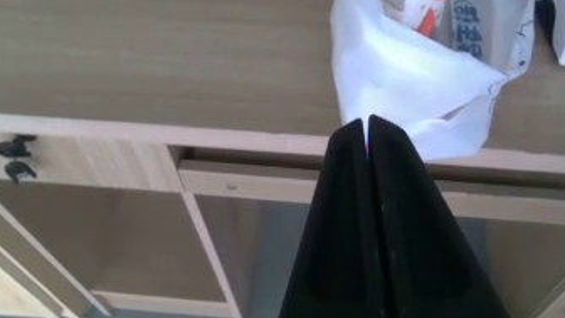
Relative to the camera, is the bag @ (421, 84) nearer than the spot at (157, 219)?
yep

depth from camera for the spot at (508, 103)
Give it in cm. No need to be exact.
50 cm.

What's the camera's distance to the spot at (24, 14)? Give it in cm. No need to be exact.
60 cm.

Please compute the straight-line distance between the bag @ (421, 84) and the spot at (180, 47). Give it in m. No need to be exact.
They're about 0.26 m apart.

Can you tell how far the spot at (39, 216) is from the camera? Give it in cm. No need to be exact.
About 88 cm.

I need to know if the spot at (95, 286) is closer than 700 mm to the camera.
nope

